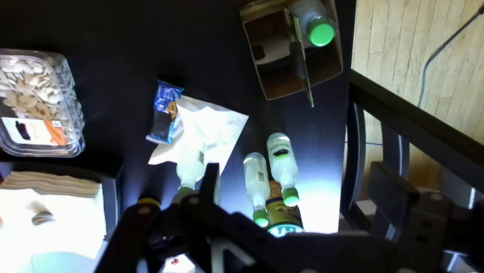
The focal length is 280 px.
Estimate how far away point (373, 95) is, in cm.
47.9
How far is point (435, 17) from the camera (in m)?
1.203
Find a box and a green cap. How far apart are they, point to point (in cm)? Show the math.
Box: at (271, 24), depth ~ 44.2 cm
Green cap: at (320, 29), depth ~ 29.2 cm
Offset across the image ~ 7.7 cm
Depth offset = 44.2 - 29.2 = 15.0 cm
Distance = sqrt(offset across the image**2 + depth offset**2) = sqrt(7.7**2 + 15.0**2) = 16.9 cm
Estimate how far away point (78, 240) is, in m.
0.578
